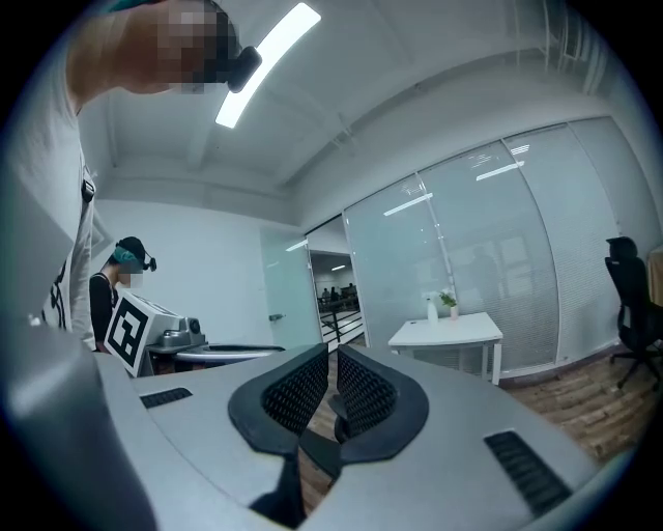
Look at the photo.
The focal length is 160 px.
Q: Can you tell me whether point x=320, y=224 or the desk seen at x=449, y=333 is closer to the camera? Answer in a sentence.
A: Measured from the camera, the closer of point x=320, y=224 and the desk seen at x=449, y=333 is the desk seen at x=449, y=333.
